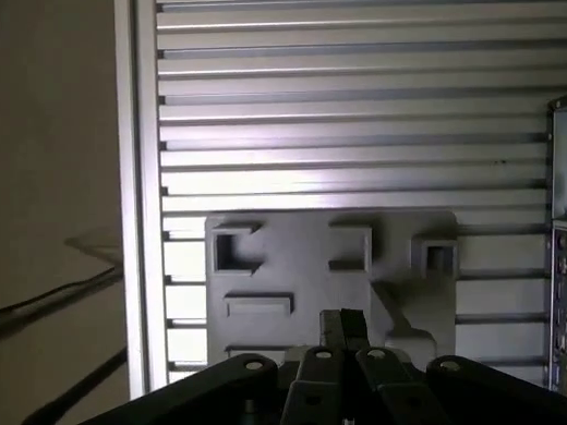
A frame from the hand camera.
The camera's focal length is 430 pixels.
Estimate depth: pixel (266,126).
A: 376 mm B: 727 mm
Answer: A
How far does the camera sit from pixel (518,300)?
A: 708 mm B: 367 mm
Answer: B
Which lies at the greater depth: pixel (475,81) or pixel (10,242)?
A: pixel (475,81) B: pixel (10,242)
Answer: B
